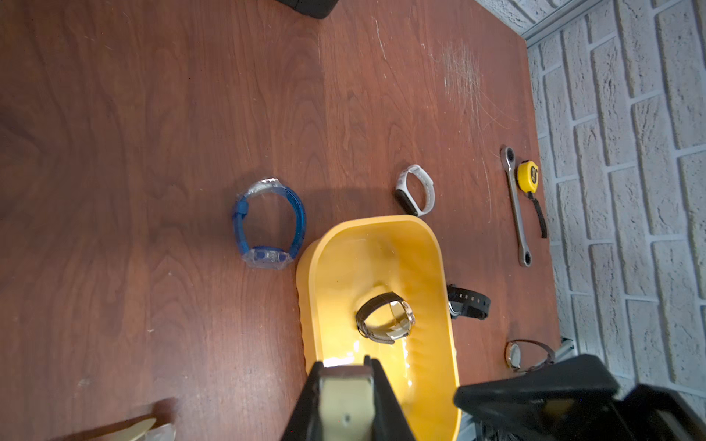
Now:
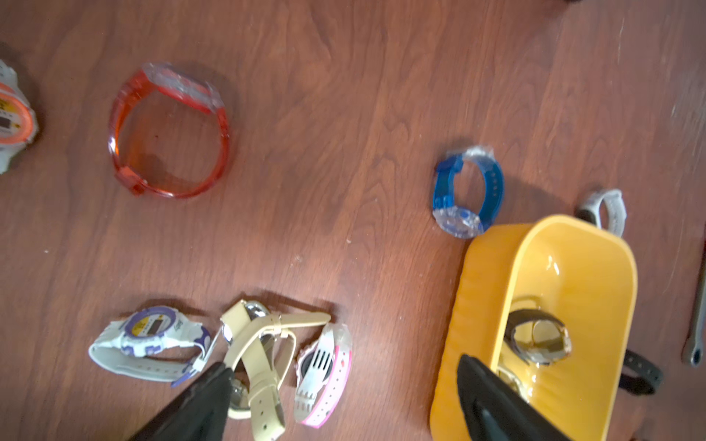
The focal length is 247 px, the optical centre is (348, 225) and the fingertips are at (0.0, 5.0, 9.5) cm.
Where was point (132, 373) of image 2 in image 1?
out of view
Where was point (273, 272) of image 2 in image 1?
[49, 415]
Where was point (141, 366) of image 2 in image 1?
out of view
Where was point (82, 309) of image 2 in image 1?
out of view
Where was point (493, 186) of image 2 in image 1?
[297, 207]
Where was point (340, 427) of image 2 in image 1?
out of view
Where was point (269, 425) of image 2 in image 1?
out of view
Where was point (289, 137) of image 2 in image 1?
[9, 257]
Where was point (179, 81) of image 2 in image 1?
out of view
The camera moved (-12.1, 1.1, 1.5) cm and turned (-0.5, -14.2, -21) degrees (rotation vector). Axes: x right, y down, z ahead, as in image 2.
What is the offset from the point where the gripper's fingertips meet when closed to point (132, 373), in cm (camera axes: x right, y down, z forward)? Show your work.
Same point in image 1: out of view, so can't triangulate
Estimated depth: about 16.2 cm
Right of the camera: about -14.2 cm
Down from the camera: about 9.1 cm
Offset = (right, down, depth) - fingertips = (-14.2, 9.1, 16.2) - (0.0, 5.0, 9.5) = (-14.2, 4.1, 6.7) cm
Would the fingertips close on that exact spot? no
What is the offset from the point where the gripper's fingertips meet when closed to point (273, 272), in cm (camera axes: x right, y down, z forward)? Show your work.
Same point in image 1: (49, 415)
Lens distortion: small
Corrected for the turn = (49, 415) rotated by (0.5, 14.2, 21) degrees = (134, 287)
Shift in x = 134 - 273 = -139 px
Pixels from centre = 134 - 348 = -214 px
Depth = (focal length * move right - pixels from centre * move ahead) / shift = (247 * (-12.1) - (-214) * 1.5) / (-139) = (-2988.7 - (-321)) / (-139) = -2667.7 / (-139) = 19.2 cm
Right of the camera: about -5.8 cm
Down from the camera: about 3.4 cm
Offset = (right, down, depth) - fingertips = (-5.8, 3.4, 19.2) - (0.0, 5.0, 9.5) = (-5.8, -1.6, 9.7) cm
Would the fingertips close on that exact spot? no
